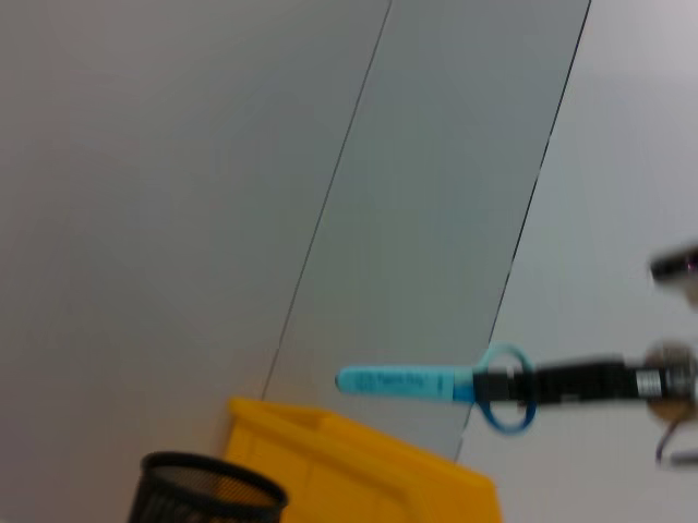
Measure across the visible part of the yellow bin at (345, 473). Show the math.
True span ≈ 21.8 cm
Edge pixels: (226, 455), (494, 491)
Span in pixels = √((494 − 226)² + (491 − 455)²) = 270 px
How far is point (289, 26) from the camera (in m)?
0.524
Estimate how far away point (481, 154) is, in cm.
79.1
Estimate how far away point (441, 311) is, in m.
0.792
